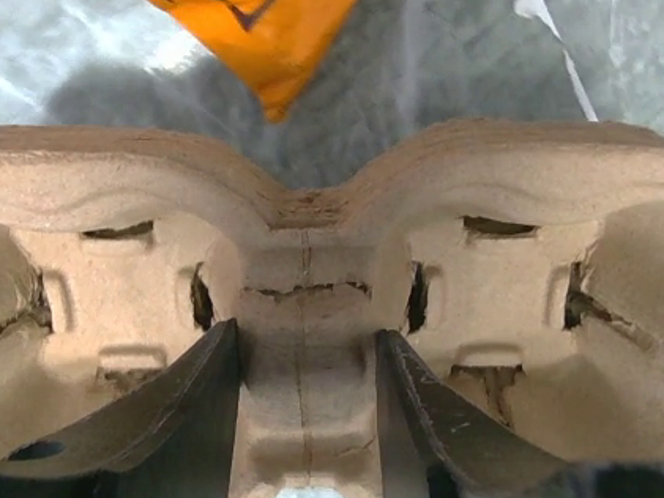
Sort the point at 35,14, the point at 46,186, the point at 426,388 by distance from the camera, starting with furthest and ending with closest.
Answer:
the point at 35,14 > the point at 46,186 > the point at 426,388

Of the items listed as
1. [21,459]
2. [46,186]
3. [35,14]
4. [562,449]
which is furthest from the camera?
[35,14]

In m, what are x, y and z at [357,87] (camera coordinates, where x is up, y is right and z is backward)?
(0.055, 0.009, -0.212)

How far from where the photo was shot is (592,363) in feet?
0.599

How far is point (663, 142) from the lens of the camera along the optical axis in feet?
0.438

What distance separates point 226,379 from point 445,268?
8.9 centimetres

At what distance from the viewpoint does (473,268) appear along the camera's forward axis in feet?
0.585

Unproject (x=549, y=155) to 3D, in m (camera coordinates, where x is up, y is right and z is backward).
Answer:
(0.019, 0.045, -0.128)

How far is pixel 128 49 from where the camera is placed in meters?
0.201

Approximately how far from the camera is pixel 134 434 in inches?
3.22

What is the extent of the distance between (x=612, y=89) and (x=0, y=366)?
0.218m

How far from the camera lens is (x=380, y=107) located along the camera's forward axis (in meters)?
0.215

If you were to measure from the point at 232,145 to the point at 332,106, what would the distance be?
0.037 m

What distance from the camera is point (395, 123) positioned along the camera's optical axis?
0.218 m

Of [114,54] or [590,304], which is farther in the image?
[114,54]

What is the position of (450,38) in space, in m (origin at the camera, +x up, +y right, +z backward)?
(0.071, 0.040, -0.210)

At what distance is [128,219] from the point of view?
139 mm

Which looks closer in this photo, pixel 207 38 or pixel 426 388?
pixel 426 388

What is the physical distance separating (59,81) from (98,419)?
0.150 meters

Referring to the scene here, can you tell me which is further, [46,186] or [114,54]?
[114,54]

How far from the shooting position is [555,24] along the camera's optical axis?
8.32 inches
